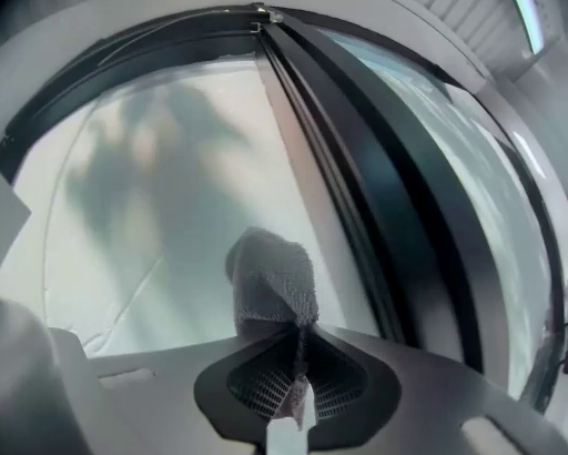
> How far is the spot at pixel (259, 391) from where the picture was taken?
61 millimeters
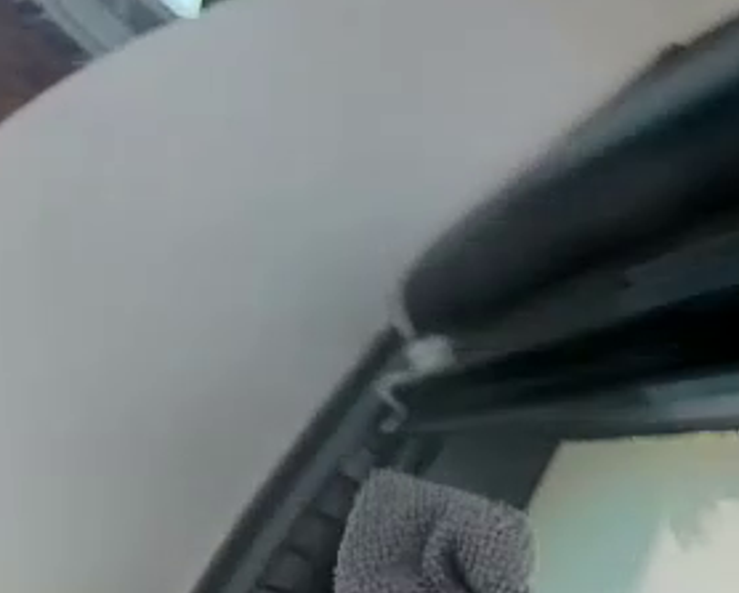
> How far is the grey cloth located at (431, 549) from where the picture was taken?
90 millimeters
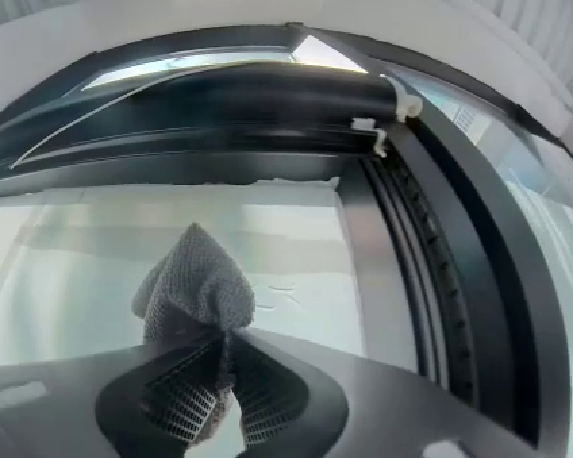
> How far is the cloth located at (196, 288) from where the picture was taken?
96 millimeters
